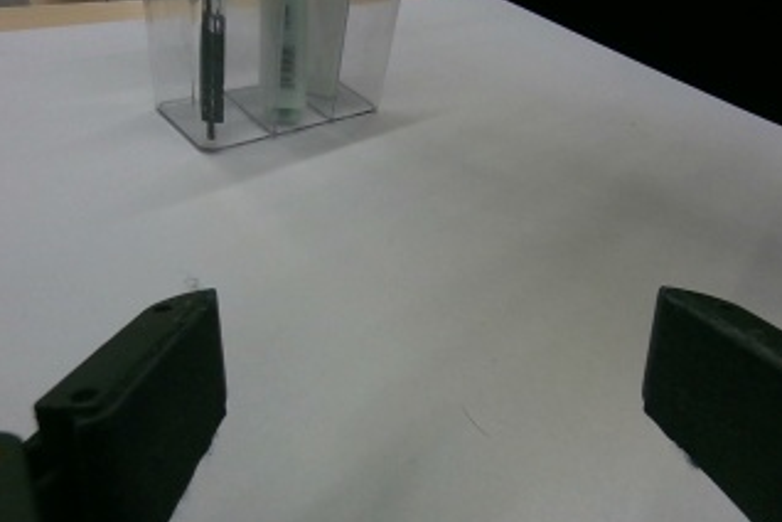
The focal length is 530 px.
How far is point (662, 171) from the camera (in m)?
0.37
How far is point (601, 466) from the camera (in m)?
0.18
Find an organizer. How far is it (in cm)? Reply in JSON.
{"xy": [269, 50], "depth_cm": 26.1}
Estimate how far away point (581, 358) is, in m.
0.22
